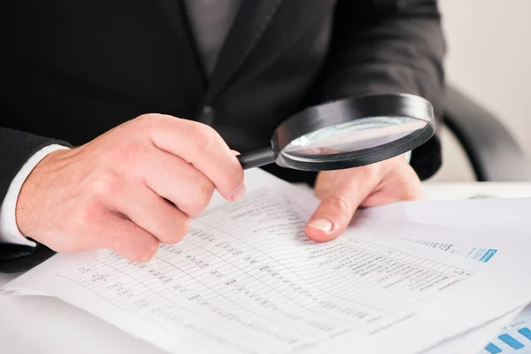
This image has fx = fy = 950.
Physically, the magnifying glass lens is about 3.6 in in length.
